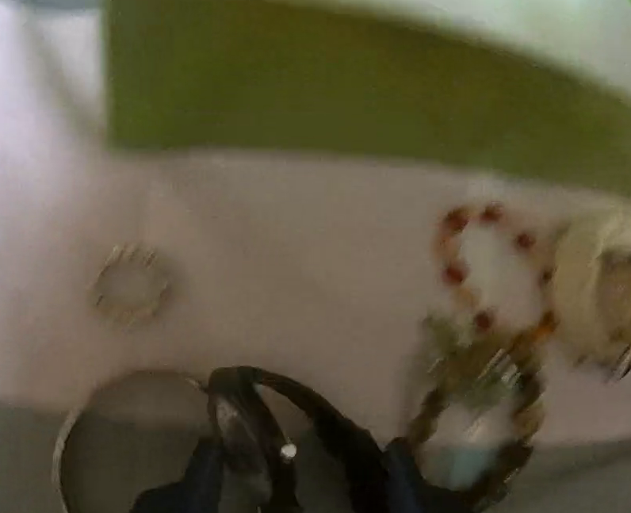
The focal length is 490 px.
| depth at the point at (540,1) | 24.2 cm |
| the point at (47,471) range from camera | 10.9 cm |
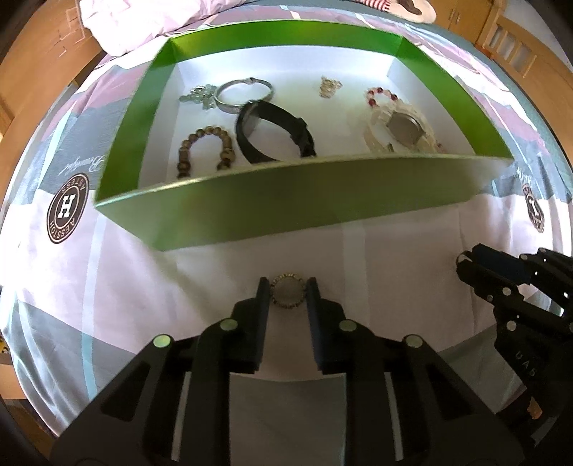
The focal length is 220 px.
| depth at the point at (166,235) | 11.3 cm |
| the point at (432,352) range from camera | 5.6 cm |
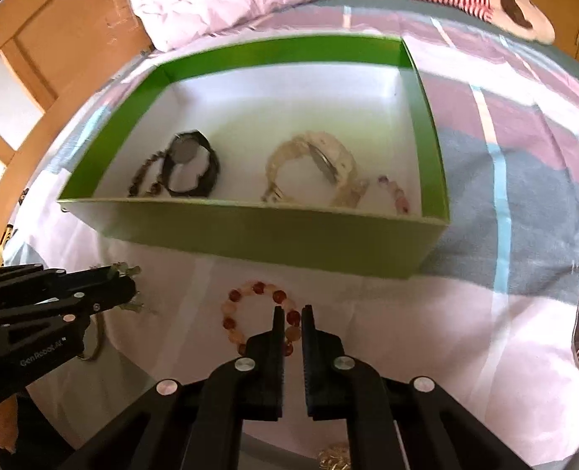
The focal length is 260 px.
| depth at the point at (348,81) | 23.0 cm |
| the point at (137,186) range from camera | 23.0 cm |
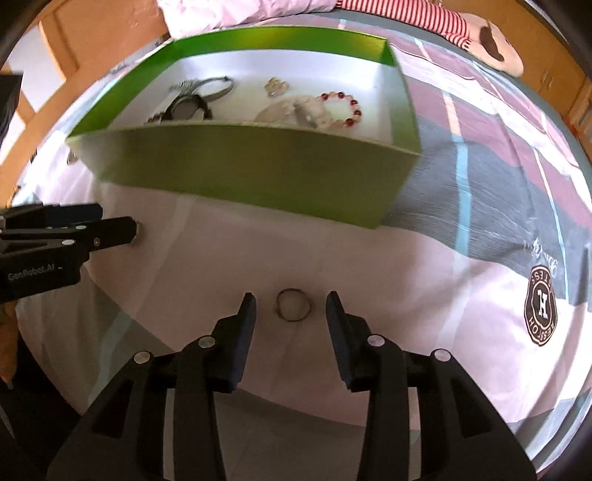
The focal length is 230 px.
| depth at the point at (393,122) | 12.9 cm |
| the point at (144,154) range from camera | 12.2 cm |
